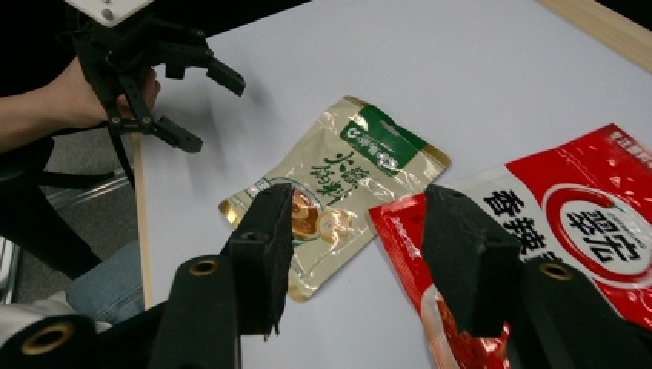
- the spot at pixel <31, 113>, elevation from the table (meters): 0.07
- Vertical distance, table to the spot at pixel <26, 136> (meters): 0.05
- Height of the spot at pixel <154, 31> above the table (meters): 0.11
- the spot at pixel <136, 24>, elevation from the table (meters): 0.13
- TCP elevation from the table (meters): 0.16
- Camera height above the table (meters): 0.26
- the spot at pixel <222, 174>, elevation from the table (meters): 0.00
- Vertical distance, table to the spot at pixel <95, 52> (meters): 0.12
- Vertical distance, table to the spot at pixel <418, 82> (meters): 0.00
